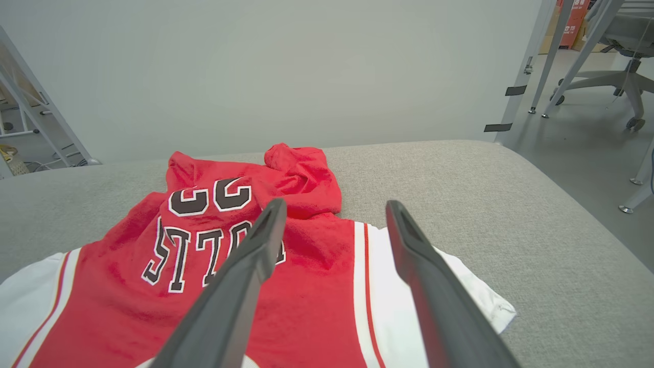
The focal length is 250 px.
> Say how far the surface at (173,14) is from the surface at (441,240).
That's roughly 64.0cm.
> Which of the two, the surface at (446,29) or the surface at (71,347), is further from the camera?
The surface at (446,29) sits farther back.
> Range to the surface at (173,14)?
49.5cm or so.
> From where this photo was taken, how far away is the surface at (171,89)?
Maybe 59.2cm.
> how far away is the surface at (241,173) from the camera in this shot
34.0cm or so.
> quick q: the surface at (366,28) under 99cm from the cam?
Yep.
> Estimate the distance from the camera to the surface at (441,240).
About 26.2cm from the camera.
